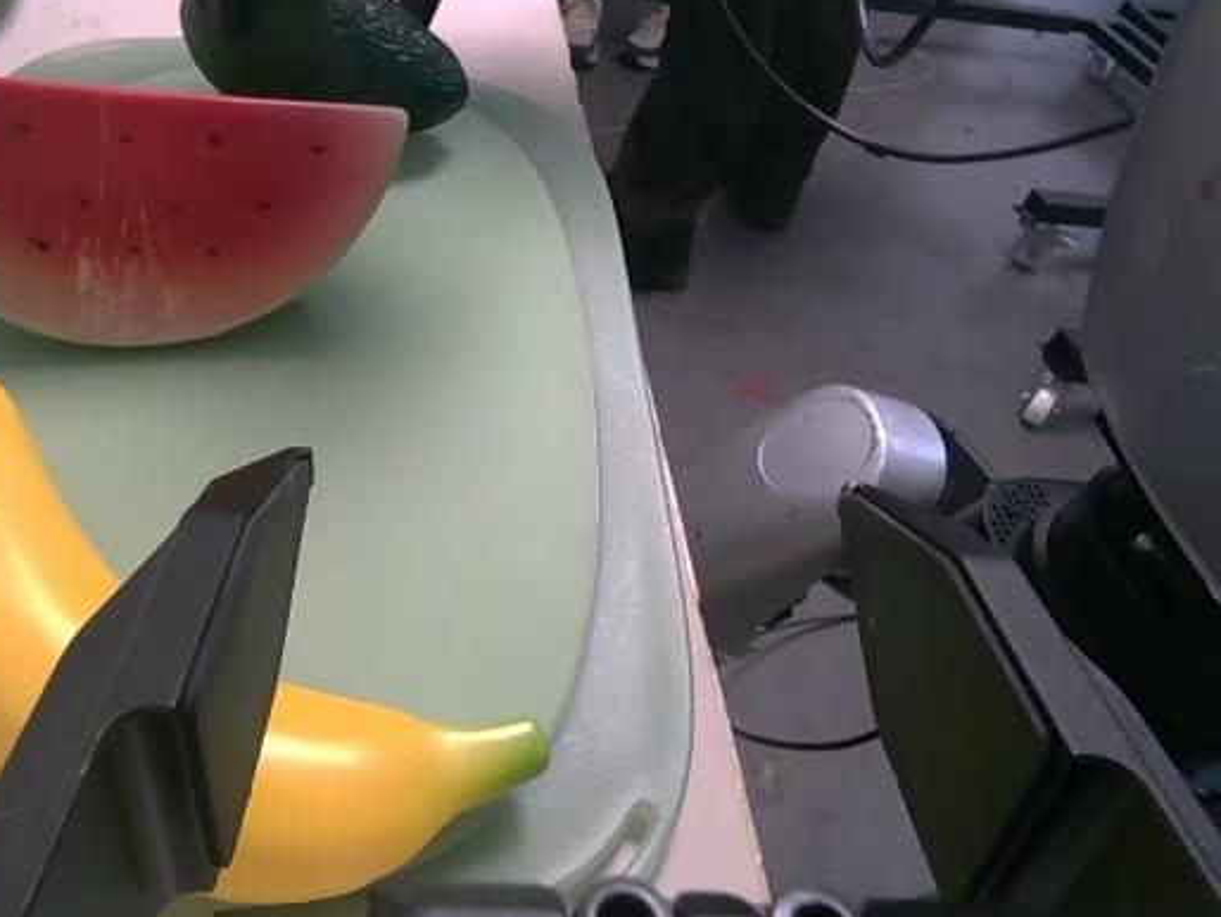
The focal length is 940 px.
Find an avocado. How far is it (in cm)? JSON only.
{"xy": [305, 24], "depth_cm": 29.7}
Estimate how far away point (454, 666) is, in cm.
20.2
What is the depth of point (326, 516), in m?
0.224
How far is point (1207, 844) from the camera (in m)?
0.070
